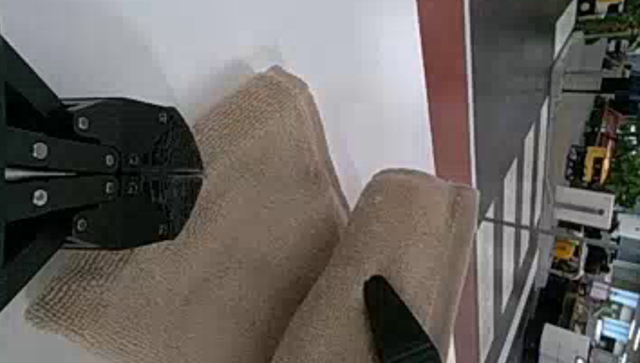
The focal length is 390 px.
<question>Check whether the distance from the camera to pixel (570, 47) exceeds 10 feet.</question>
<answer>Yes.</answer>
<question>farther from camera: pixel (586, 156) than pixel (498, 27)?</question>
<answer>Yes.</answer>
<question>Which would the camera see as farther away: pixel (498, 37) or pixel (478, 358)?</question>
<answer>Pixel (478, 358).</answer>
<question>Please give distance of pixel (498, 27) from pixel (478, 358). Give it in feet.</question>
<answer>12.2 feet.</answer>
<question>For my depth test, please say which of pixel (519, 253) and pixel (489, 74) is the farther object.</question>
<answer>Pixel (519, 253).</answer>
